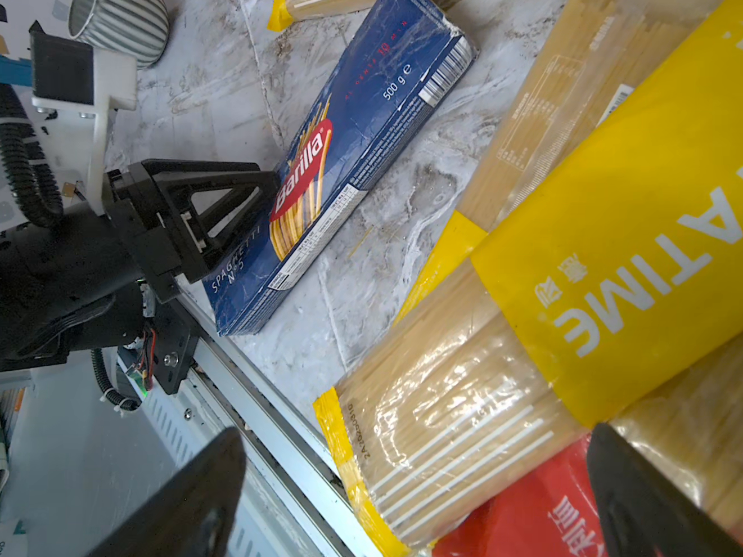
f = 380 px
<question>what is distance of the spaghetti box to the camera
Report lengths in mm. No need to be exact. Answer in a sentence.</question>
<answer>As far as I can tell, the spaghetti box is 225 millimetres from the camera.</answer>
<question>How long is the spaghetti box please (mm)? No need to be exact. Answer in a sentence.</question>
<answer>Judging from the image, the spaghetti box is about 259 millimetres long.</answer>
